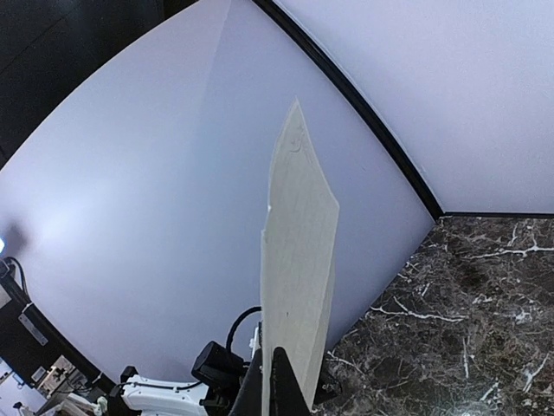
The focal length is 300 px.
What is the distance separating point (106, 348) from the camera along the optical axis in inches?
24.00

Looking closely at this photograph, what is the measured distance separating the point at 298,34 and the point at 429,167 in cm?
52.2

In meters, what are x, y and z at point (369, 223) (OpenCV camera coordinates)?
(0.274, 0.039, 0.782)

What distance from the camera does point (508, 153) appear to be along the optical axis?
483mm

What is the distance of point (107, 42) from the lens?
2.753 meters

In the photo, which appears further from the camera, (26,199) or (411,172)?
(411,172)

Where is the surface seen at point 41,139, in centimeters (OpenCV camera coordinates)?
(-56.8, -17.3, 57.4)

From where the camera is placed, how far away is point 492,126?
477 mm

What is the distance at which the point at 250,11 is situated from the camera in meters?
0.710

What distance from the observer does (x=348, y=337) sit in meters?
0.688

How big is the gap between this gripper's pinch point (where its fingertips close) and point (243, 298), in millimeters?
629

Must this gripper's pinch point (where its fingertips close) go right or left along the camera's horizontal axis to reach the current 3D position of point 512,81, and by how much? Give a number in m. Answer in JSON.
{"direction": "right", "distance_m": 0.437}

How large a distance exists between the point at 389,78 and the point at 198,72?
18.53 inches

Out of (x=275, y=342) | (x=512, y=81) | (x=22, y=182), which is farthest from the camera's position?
(x=22, y=182)

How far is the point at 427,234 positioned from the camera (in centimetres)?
83.8

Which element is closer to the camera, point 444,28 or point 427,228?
point 444,28

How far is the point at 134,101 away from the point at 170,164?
183 millimetres

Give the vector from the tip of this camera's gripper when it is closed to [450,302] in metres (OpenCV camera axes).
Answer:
(0.384, 0.146, 0.434)

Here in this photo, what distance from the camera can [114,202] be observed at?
0.626 meters

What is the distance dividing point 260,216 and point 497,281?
55.3 cm

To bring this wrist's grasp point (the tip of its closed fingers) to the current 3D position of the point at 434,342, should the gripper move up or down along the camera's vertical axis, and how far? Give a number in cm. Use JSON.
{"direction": "down", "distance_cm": 21.1}

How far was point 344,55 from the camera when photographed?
2.276 ft

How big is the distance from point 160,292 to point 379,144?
2.314ft

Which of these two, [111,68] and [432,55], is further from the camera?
[111,68]

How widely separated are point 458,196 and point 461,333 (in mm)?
414

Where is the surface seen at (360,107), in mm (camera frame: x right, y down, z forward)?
(255, -281, 769)

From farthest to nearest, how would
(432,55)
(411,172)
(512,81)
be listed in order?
(411,172)
(432,55)
(512,81)
